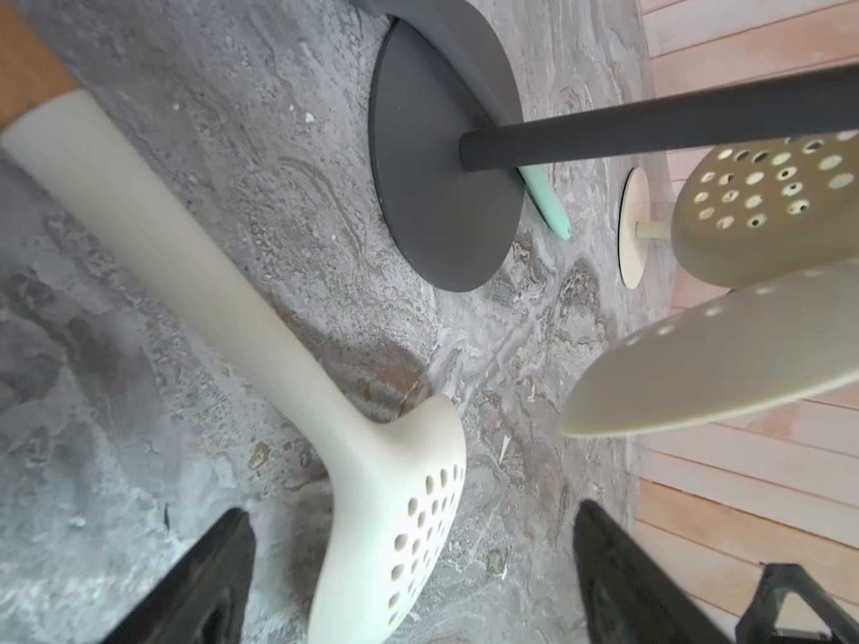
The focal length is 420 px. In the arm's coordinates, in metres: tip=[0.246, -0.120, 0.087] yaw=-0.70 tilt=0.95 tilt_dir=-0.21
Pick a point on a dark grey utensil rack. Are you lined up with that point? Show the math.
Dark grey utensil rack: at (442, 174)
Going straight down, the gripper lands at: (323, 474)
Gap right in the picture ≈ 0.099 m
Gap up in the picture ≈ 0.091 m
Picture right, in the arm's axes = (cos(yaw), sin(yaw)) = (cos(-0.70), sin(-0.70)) = (0.765, -0.644)
Picture up, in the arm's axes = (-sin(yaw), cos(yaw)) = (0.644, 0.765)
Move = gap right * picture right + gap up * picture up = 0.099 * (0.765, -0.644) + 0.091 * (0.644, 0.765) = (0.134, 0.006) m
Target = tip + move = (0.246, -0.120) + (0.134, 0.006) = (0.380, -0.114) m
Distance to move = sqrt(0.134^2 + 0.006^2) = 0.134 m
Lined up (within 0.02 m)? 0.134 >= 0.02, so no
